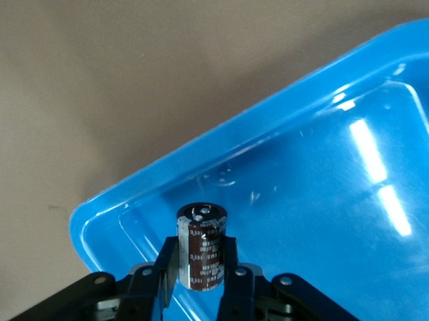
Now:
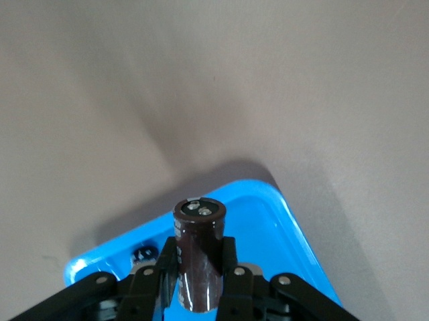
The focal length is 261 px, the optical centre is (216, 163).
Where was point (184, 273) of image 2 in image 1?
moved
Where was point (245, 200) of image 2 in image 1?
[383, 100]
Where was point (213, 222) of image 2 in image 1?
moved
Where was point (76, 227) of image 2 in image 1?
[87, 162]
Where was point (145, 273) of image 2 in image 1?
on the gripper
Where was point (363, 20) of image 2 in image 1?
out of view
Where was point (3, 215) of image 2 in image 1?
out of view
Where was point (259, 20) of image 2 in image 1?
out of view
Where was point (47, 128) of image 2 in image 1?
out of view
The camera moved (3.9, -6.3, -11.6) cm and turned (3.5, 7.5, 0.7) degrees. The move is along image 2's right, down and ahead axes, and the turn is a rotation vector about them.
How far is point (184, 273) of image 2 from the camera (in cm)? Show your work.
Match in image 1: it moved, so can't triangulate
Estimated depth ≈ 14.6 cm
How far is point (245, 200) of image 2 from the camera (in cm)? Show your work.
Match in image 1: (383, 100)
Lens distortion: small
With the camera's turn undone = (383, 100) rotated by (-3.5, -7.5, -0.7) degrees = (336, 119)
Shift in x = 336 - 245 = 91 px
Pixels from centre = 336 - 216 = 120 px
Depth = (focal length * move right - pixels from centre * move ahead) / shift = (261 * 3.9 - 120 * (-11.6)) / 91 = (1017.9 - (-1392)) / 91 = 2409.9 / 91 = 26.5 cm
